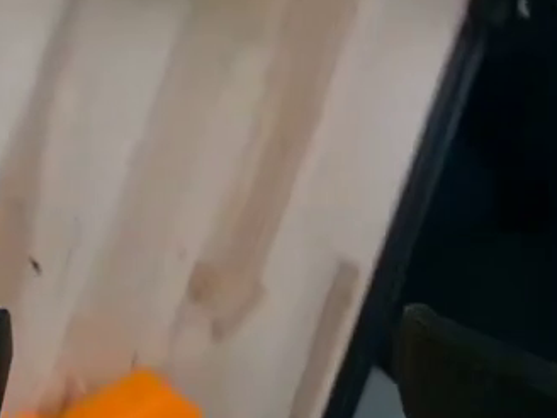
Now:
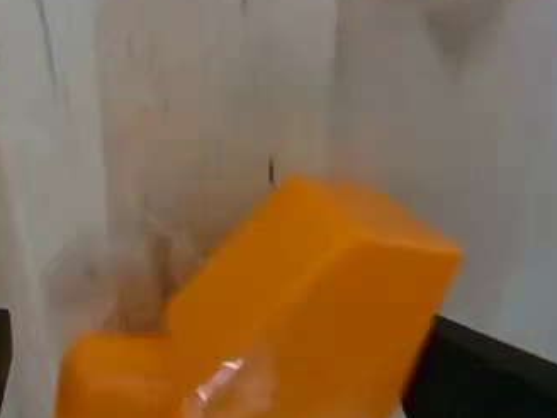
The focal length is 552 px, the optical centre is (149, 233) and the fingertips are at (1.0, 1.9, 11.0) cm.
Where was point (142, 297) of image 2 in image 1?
[52, 406]
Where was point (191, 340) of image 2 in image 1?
out of view
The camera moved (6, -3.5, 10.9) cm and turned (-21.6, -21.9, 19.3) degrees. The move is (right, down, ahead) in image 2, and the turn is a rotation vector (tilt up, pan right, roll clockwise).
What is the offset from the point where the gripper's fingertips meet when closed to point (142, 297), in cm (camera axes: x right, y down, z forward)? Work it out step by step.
Same point in image 1: (52, 406)
Lens distortion: small
Without the rotation = (52, 406) rotated by (21.6, 21.9, -19.3) degrees = (290, 181)
Disparity in x = 290 - 142 = 148 px
Pixels from centre = 290 - 149 = 141 px
Depth = (focal length × move right - pixels from centre × move ahead) / disparity = (552 × 6 - 141 × 10.9) / 148 = (3312 - 1536.9) / 148 = 1775.1 / 148 = 12.0 cm
Right of the camera = (x - centre x) × depth / focal length = (142 - 149) × 12.0 / 552 = -0.2 cm
Down from the camera = (y - centre y) × depth / focal length = (297 - 233) × 12.0 / 552 = 1.4 cm
From the fingertips = (right, down, depth) - fingertips = (-0.2, 1.4, 12.0) - (1.0, 1.9, 11.0) = (-1.2, -0.5, 1.0) cm
Between the fingers? maybe
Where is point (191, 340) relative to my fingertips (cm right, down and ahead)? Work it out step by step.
Same point in image 1: out of view, so can't triangulate
Depth ≈ 10.3 cm
Right of the camera = (x - centre x) × depth / focal length = (191 - 149) × 10.3 / 552 = 0.8 cm
Down from the camera = (y - centre y) × depth / focal length = (340 - 233) × 10.3 / 552 = 2.0 cm
From the fingertips = (right, down, depth) - fingertips = (0.8, 2.0, 10.3) - (1.0, 1.9, 11.0) = (-0.2, 0.1, -0.7) cm
Between the fingers? yes
